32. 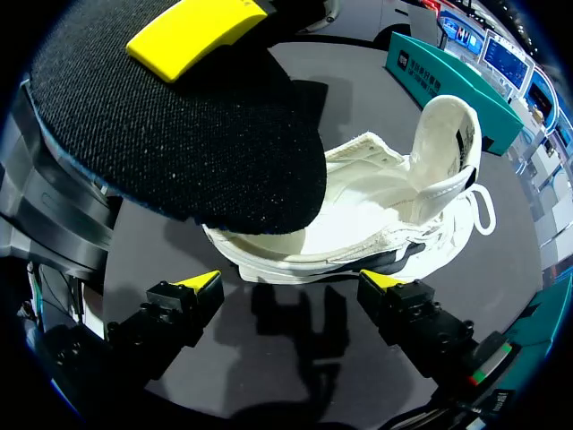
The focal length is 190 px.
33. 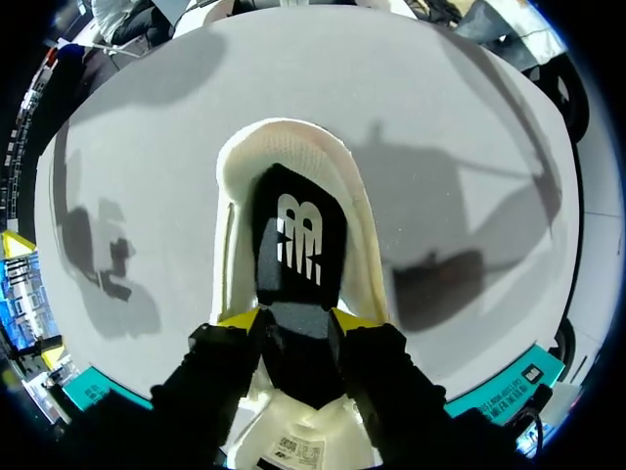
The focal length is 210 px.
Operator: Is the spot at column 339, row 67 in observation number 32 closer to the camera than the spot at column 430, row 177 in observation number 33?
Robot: nope
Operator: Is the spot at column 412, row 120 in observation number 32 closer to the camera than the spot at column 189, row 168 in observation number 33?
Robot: nope
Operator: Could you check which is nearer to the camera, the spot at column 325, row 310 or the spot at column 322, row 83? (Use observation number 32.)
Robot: the spot at column 325, row 310
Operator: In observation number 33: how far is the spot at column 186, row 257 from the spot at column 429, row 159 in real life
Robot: about 0.256 m
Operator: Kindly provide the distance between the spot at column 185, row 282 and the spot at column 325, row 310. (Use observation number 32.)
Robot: about 0.141 m
